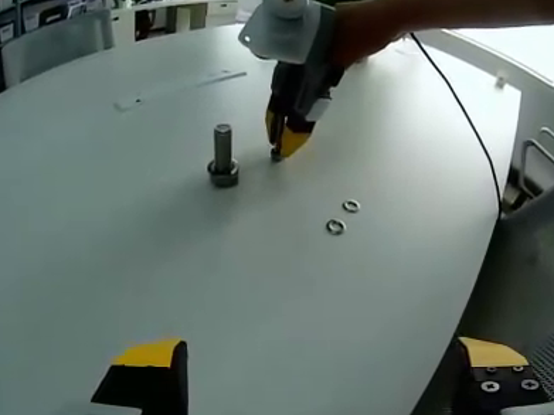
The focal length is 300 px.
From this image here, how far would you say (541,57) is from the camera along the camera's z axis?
4.273 feet

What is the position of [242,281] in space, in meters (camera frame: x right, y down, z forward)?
(-0.029, 0.060, 0.240)

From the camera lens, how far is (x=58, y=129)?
0.409 meters

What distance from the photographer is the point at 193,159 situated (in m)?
0.360

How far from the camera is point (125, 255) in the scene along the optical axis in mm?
246

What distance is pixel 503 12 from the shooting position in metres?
0.174

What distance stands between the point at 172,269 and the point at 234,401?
0.397ft

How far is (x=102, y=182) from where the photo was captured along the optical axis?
316 millimetres

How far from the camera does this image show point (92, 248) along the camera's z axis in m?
0.246

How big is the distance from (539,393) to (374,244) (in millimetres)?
233

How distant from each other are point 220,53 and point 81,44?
546 mm

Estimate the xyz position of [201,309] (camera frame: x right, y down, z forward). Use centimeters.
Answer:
(-5.9, 7.8, 21.7)

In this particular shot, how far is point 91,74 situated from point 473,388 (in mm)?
889

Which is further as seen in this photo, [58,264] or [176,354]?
[58,264]

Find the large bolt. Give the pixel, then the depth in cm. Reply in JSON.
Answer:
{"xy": [223, 155], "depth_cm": 30.8}

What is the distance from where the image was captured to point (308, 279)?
0.246 metres

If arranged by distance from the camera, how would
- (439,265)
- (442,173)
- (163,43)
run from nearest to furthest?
(439,265) < (442,173) < (163,43)

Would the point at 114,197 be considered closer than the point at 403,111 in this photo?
Yes
